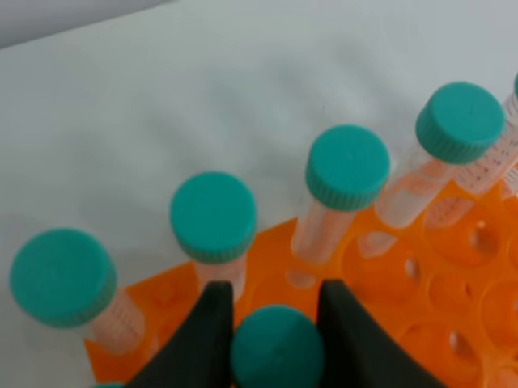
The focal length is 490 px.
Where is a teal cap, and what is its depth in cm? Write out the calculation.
Pixel: (63, 278)
Endpoints: (32, 238), (92, 317)
Span in pixels = √((92 − 32)² + (317 − 238)²) = 99 px
Physical span ≈ 2.5 cm
Distance from the camera = focal length × physical span / span in pixels = 490 × 2.5 / 99 = 12.4 cm
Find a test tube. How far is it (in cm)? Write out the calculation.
Pixel: (213, 206)
Endpoints: (171, 224), (252, 241)
Span in pixels = √((252 − 171)² + (241 − 224)²) = 83 px
Physical span ≈ 2.3 cm
Distance from the camera = focal length × physical span / span in pixels = 490 × 2.3 / 83 = 13.6 cm
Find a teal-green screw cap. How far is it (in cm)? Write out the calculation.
Pixel: (348, 167)
Endpoints: (337, 209), (358, 126)
Span in pixels = √((358 − 337)² + (209 − 126)²) = 86 px
Physical span ≈ 2.6 cm
Distance from the camera = focal length × physical span / span in pixels = 490 × 2.6 / 86 = 14.8 cm
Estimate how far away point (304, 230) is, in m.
0.181
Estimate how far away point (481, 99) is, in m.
0.151
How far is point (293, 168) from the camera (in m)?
0.285
